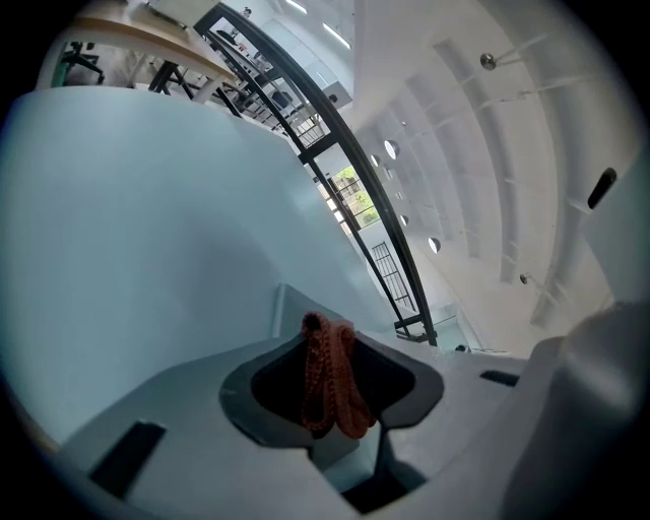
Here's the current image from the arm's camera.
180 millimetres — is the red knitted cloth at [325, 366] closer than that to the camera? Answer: yes
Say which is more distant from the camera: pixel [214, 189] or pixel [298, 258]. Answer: pixel [298, 258]
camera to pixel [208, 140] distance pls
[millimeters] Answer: 172
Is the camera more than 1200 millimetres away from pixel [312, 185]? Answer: no
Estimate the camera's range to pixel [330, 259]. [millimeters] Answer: 412
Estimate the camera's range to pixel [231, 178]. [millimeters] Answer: 195
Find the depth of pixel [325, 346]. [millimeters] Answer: 79
